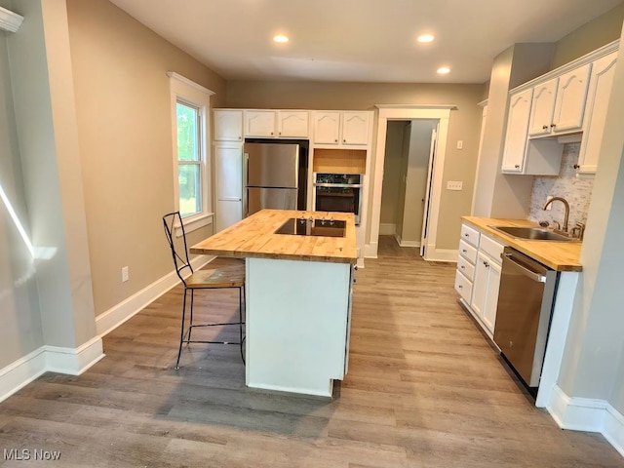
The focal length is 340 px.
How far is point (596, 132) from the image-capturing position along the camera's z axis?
7.10ft

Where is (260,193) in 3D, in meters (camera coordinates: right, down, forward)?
(-0.70, -0.55, 4.66)

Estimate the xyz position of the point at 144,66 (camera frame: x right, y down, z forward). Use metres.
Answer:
(-1.50, -1.50, 3.05)

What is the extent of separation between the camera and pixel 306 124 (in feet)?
15.1

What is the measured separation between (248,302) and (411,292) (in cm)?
238

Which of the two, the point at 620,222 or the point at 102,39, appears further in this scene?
the point at 102,39

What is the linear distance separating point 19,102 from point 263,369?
207cm

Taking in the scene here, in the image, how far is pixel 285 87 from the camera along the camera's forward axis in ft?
16.0

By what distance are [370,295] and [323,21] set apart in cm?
264

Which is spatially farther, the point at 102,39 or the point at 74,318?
the point at 102,39

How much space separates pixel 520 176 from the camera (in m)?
3.40

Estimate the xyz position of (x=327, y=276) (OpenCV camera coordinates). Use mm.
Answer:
(84, 237, 1898)

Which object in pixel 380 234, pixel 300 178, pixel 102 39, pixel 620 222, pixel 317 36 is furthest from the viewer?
pixel 380 234

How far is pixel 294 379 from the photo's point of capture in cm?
205

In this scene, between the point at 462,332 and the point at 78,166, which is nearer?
the point at 78,166

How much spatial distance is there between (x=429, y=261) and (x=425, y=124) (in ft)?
7.85

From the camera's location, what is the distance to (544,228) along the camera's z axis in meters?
2.96

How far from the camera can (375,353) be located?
2541 millimetres

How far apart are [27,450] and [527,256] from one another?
2.90m

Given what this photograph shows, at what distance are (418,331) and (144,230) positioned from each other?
2.67 metres

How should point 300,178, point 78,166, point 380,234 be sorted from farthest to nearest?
point 380,234
point 300,178
point 78,166

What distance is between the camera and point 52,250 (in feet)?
6.78

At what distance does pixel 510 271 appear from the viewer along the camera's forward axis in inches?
91.7
